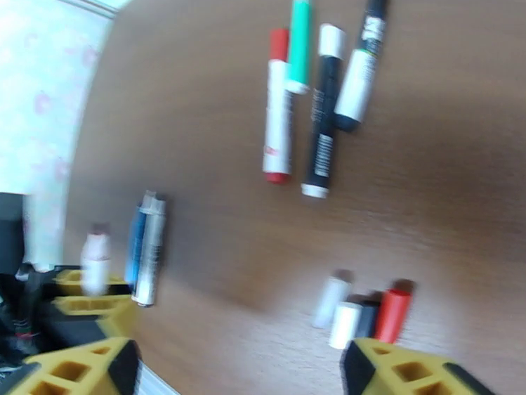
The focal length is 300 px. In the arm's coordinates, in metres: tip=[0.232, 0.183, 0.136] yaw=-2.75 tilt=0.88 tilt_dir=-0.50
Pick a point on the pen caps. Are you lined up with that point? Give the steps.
Pen caps: pixel (361, 311)
Going straight down, the gripper lands at: (362, 297)
Gap right in the picture: about 0.003 m
Gap up in the picture: about -0.009 m
Picture right, in the arm's axes = (cos(yaw), sin(yaw)) = (cos(-2.75), sin(-2.75)) = (-0.924, -0.382)
Picture up, in the arm's axes = (-sin(yaw), cos(yaw)) = (0.382, -0.924)
Move = gap right * picture right + gap up * picture up = 0.003 * (-0.924, -0.382) + (-0.009) * (0.382, -0.924) = (-0.006, 0.007) m
Target = tip + move = (0.232, 0.183) + (-0.006, 0.007) = (0.226, 0.190) m
Length of the move = sqrt((-0.006)^2 + 0.007^2) = 0.009 m
Lined up (within 0.02 m)? 0.009 < 0.02, so yes
